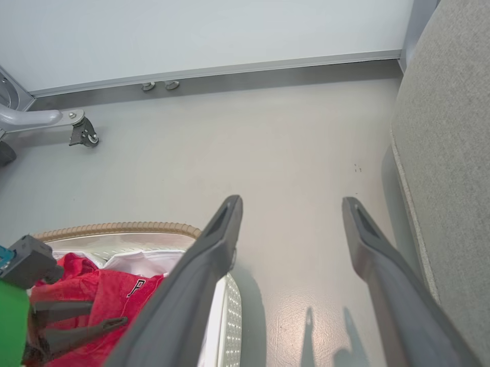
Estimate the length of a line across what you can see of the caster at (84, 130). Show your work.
Actual span ~ 6.3 cm
Endpoints: (83, 145), (85, 118)
Span in pixels = sqrt((85 - 83)**2 + (145 - 118)**2) = 27 px
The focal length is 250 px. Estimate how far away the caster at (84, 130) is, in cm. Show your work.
Distance from the camera = focal length * actual span / span in pixels = 250 * 6.3 / 27 = 58.3 cm
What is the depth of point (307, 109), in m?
0.569
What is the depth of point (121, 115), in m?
0.649
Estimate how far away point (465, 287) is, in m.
0.184
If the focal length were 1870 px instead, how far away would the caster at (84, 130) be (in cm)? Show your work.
Distance from the camera = focal length * actual span / span in pixels = 1870 * 6.3 / 27 = 436.3 cm
